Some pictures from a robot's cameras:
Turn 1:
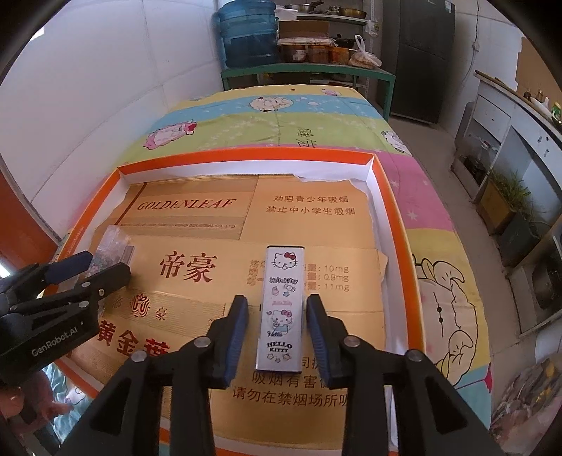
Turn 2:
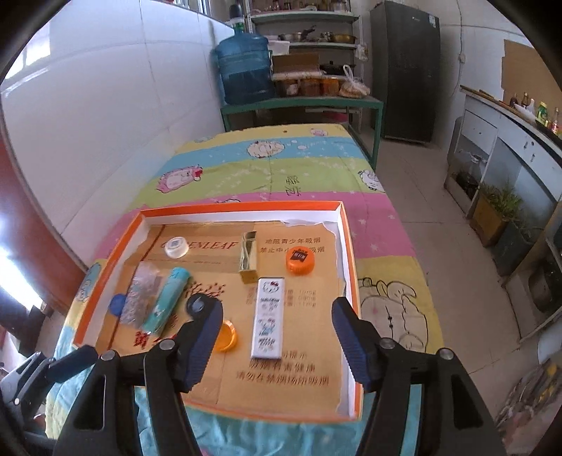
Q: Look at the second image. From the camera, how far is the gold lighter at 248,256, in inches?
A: Around 8.7 inches
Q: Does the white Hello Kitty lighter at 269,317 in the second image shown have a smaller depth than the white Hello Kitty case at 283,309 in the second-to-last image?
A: No
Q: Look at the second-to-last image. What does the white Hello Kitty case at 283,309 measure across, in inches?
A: Around 0.9 inches
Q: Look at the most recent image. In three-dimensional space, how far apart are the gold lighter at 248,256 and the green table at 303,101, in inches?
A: Around 37.4 inches
